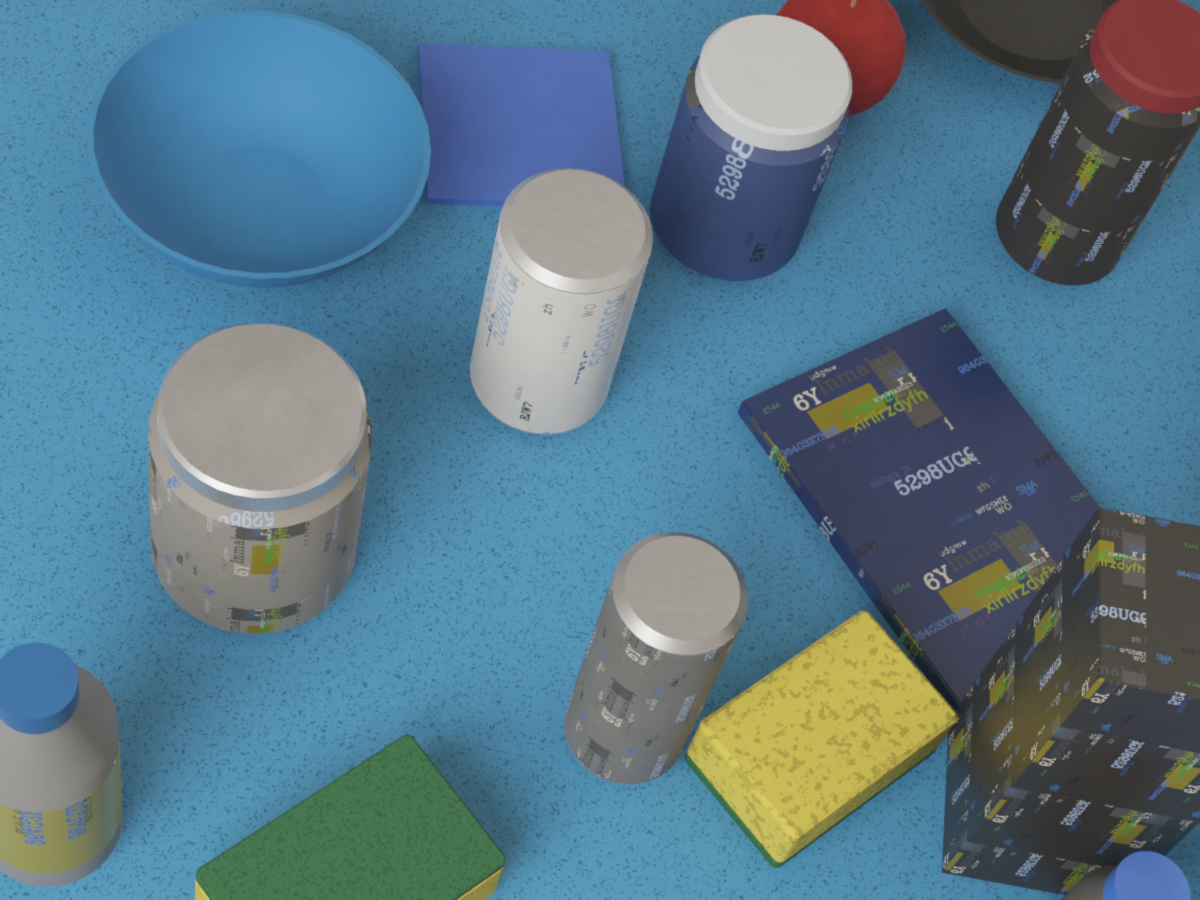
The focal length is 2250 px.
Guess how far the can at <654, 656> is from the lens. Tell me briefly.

That's 85.2 cm.

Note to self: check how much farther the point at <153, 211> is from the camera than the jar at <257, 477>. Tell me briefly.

by 18.7 cm

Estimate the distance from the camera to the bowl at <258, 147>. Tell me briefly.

The camera is 109.7 cm from the bowl at <258, 147>.

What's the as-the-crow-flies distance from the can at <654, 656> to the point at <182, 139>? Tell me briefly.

The distance is about 39.5 cm.

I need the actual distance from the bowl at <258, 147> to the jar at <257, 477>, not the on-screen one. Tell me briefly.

Just about 27.8 cm.

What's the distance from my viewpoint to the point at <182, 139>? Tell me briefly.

It's 108.5 cm away.

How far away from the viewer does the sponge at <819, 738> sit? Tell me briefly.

The camera is 94.2 cm from the sponge at <819, 738>.

